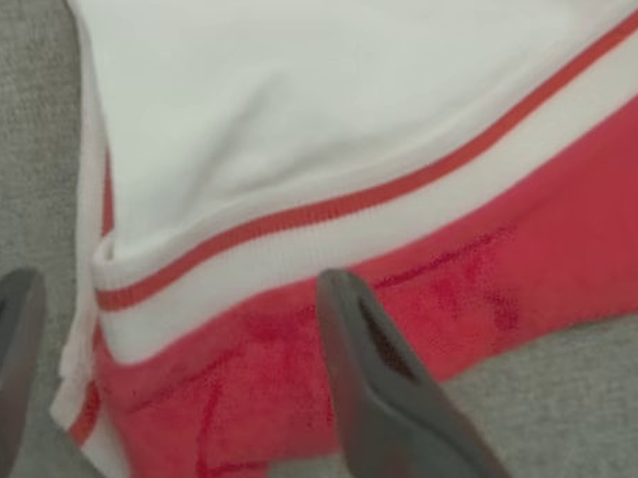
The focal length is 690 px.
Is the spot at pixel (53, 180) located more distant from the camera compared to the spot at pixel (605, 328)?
No.
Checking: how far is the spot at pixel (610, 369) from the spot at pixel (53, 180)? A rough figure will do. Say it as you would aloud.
One hundred nineteen millimetres.
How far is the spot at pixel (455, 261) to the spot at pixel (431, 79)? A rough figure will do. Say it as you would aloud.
Thirty-five millimetres.
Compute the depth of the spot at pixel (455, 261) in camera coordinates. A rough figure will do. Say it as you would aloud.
One hundred forty-one millimetres.
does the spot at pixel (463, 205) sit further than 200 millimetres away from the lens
No.
